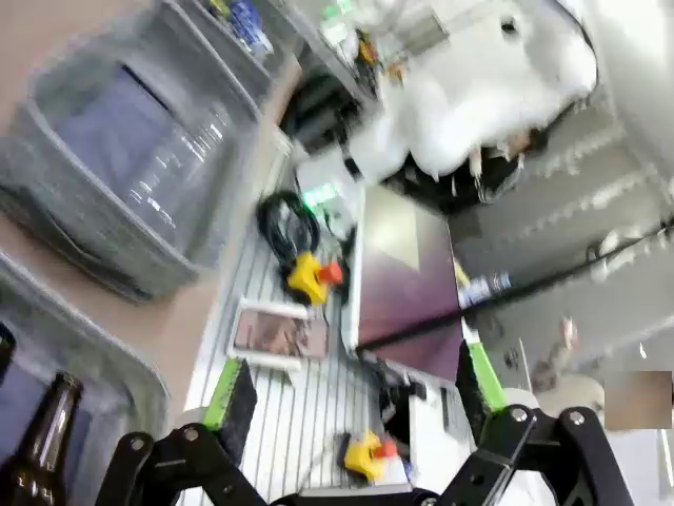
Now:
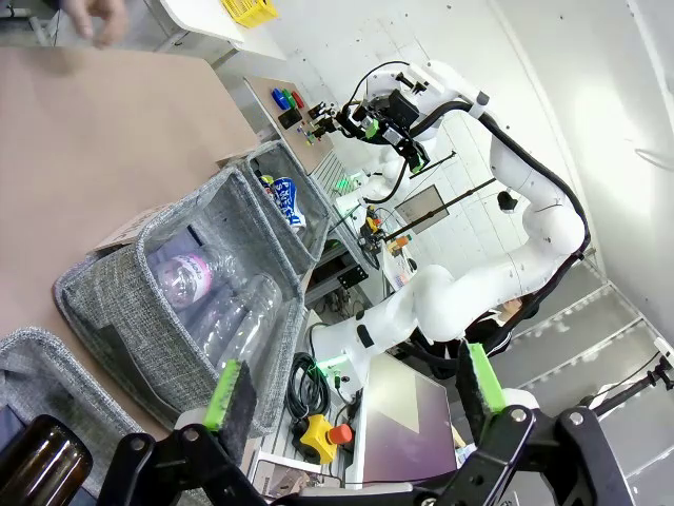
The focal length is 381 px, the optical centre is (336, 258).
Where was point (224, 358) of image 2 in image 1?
[173, 200]
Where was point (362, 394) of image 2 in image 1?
[357, 231]
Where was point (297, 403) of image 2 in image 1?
[284, 244]
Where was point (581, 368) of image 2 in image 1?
[592, 214]
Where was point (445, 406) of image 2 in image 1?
[448, 243]
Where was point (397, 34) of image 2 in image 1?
out of view
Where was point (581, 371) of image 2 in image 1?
[592, 217]
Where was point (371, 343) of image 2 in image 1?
[361, 176]
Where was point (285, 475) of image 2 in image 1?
[269, 324]
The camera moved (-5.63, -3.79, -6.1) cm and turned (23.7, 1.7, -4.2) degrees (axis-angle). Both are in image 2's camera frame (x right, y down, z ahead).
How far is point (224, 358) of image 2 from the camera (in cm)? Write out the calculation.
Match in image 1: (173, 200)
Lens distortion: too large to triangulate
Depth by eye ≈ 44.5 cm
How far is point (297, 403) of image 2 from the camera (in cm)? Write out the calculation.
Match in image 1: (284, 244)
Lens distortion: too large to triangulate
Depth by eye ≈ 77.1 cm
